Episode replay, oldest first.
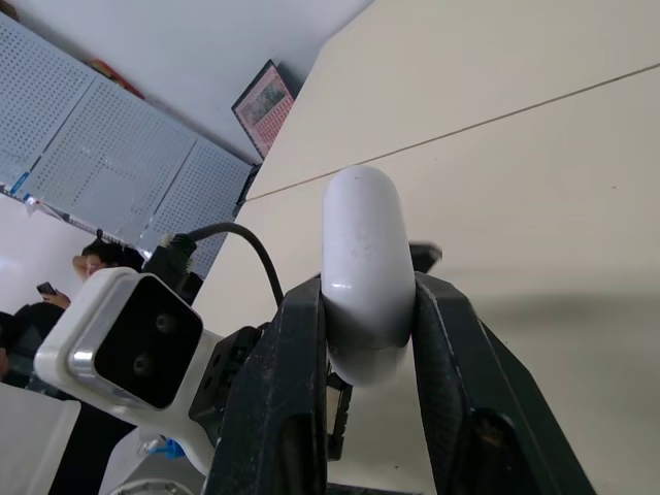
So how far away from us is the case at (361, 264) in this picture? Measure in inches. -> approx. 3.3 inches
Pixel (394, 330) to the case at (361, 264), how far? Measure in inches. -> approx. 0.6 inches
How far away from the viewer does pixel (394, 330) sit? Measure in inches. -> approx. 3.3 inches
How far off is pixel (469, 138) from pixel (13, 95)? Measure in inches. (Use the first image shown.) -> approx. 51.5 inches
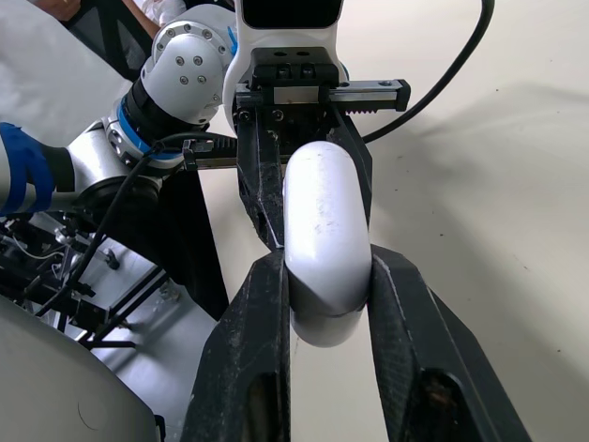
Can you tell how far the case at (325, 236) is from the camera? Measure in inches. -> approx. 3.3 inches
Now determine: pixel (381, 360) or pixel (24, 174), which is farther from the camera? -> pixel (24, 174)
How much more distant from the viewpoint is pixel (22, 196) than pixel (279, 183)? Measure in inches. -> approx. 6.0 inches
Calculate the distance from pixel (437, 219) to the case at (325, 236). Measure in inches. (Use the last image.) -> approx. 6.1 inches
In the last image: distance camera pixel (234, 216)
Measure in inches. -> approx. 13.9 inches
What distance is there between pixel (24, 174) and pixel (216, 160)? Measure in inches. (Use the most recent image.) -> approx. 7.6 inches
